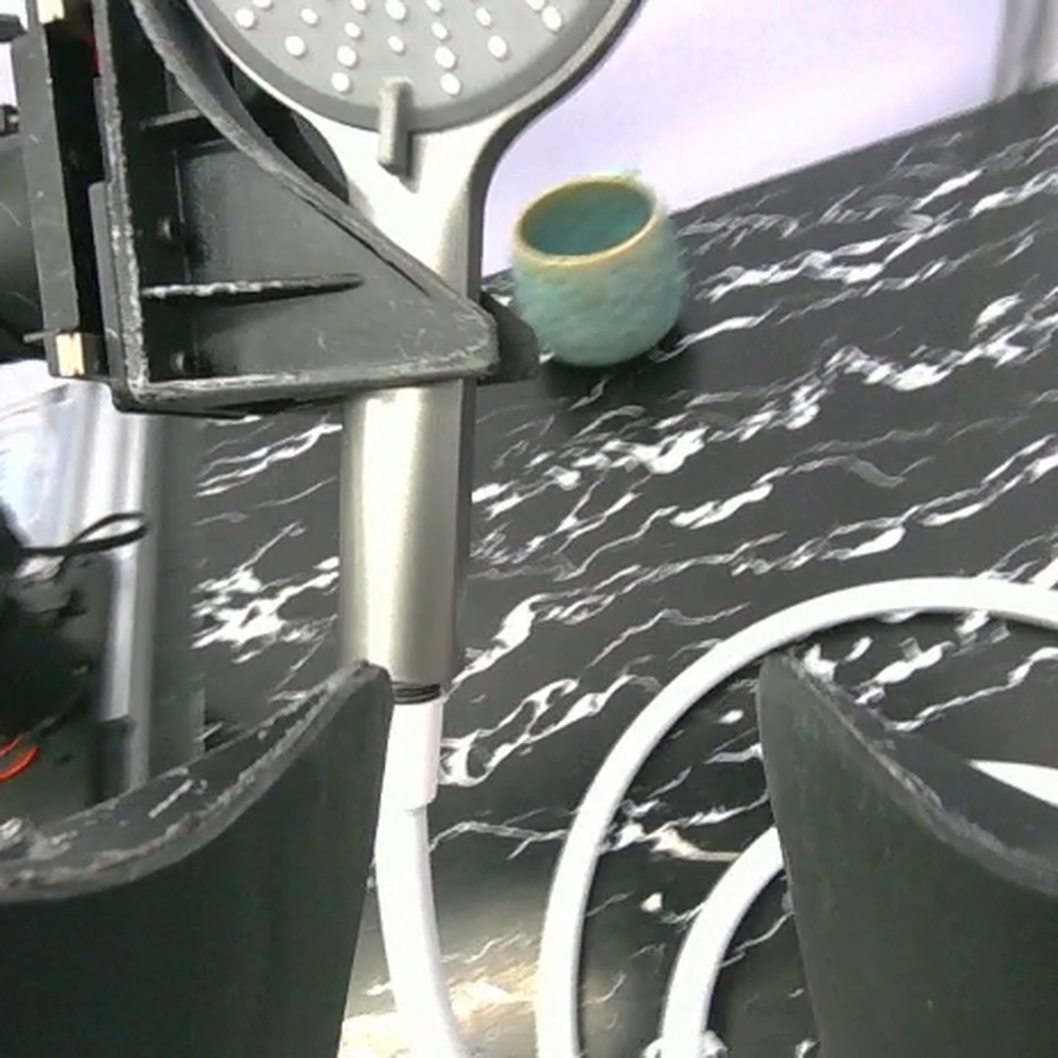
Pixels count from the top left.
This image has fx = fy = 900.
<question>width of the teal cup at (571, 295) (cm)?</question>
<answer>10.4 cm</answer>
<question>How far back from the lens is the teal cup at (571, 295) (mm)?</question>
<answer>519 mm</answer>
